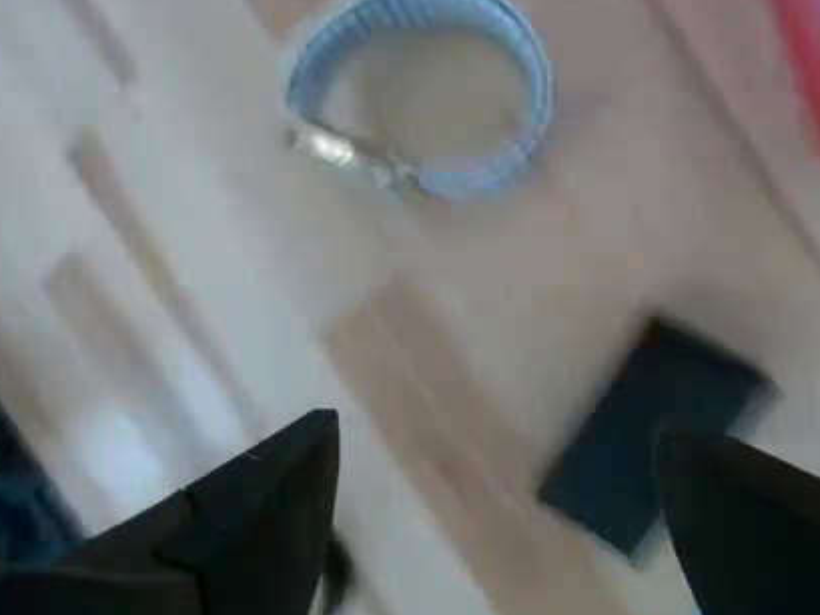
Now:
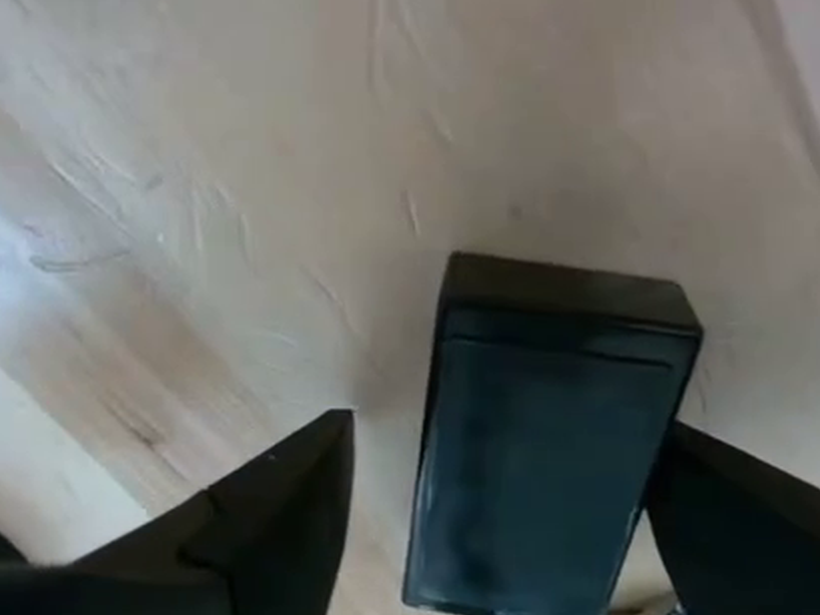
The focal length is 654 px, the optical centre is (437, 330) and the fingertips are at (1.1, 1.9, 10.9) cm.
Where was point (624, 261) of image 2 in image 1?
[738, 340]
